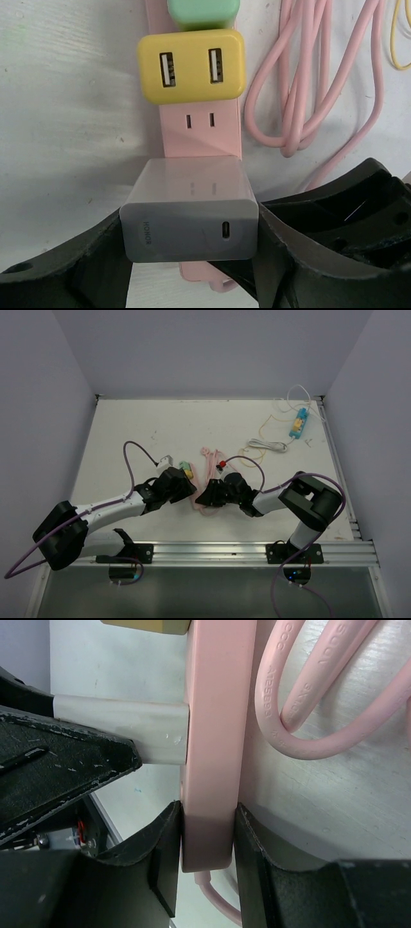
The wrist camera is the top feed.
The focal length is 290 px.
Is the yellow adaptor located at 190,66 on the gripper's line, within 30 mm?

nope

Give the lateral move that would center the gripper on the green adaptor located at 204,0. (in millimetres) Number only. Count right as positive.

+6

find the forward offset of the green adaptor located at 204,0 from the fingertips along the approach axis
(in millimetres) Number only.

46

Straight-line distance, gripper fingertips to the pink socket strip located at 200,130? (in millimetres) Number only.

41

